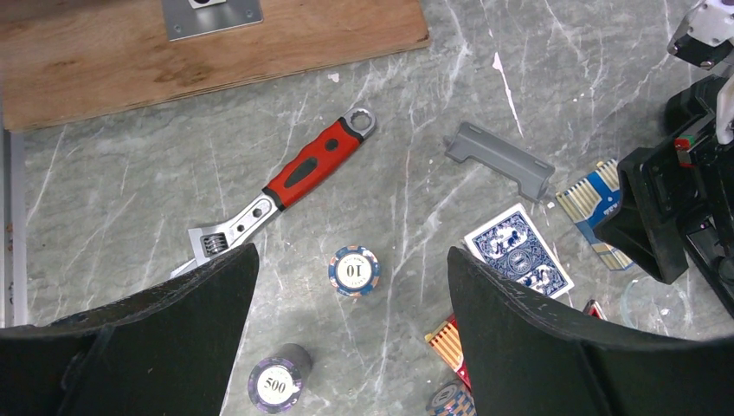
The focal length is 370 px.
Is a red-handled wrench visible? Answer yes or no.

yes

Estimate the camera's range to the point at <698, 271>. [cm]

about 36.3 centimetres

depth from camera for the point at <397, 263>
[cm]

about 35.9 centimetres

